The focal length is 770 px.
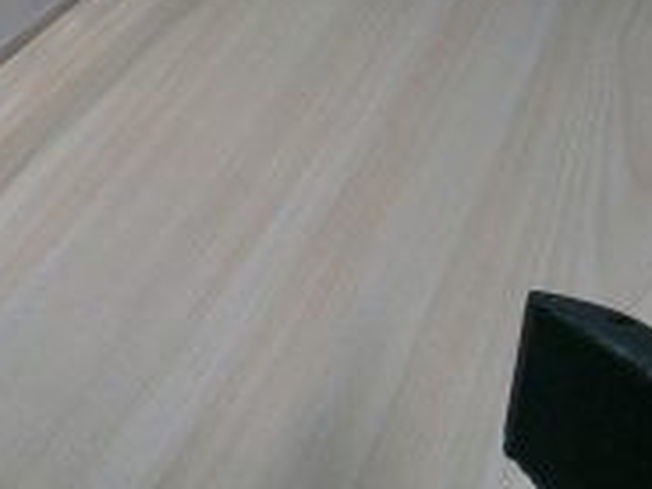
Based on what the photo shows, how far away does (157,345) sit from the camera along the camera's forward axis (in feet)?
0.526

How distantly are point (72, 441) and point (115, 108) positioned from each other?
94 millimetres

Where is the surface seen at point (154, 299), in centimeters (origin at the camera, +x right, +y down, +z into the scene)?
(-3.8, 1.2, 16.7)

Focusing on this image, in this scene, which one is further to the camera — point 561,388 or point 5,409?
point 5,409

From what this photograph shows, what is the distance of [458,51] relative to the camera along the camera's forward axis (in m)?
0.240

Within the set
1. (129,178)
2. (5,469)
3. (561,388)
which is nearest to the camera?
(561,388)

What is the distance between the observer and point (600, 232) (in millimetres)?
205

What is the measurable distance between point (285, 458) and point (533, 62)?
0.483ft

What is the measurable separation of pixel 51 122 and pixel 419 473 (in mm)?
124

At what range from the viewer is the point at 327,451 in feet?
0.506

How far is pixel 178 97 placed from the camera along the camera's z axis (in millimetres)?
207

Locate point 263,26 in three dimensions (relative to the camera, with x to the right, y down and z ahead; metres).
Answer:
(-0.019, -0.064, 0.232)

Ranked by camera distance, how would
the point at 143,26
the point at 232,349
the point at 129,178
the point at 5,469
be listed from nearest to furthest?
the point at 5,469 → the point at 232,349 → the point at 129,178 → the point at 143,26

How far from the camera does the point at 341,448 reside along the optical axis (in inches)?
6.11

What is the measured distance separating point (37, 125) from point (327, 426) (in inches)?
4.21

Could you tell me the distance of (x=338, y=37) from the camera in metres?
0.235

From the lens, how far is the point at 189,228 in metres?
0.181

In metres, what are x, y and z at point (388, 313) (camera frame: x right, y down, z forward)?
(0.013, 0.016, 0.177)

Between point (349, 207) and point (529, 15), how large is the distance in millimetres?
102

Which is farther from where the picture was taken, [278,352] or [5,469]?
[278,352]

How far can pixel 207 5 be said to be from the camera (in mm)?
234

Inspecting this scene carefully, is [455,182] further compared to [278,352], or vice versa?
[455,182]

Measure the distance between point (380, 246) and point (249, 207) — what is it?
0.107 ft
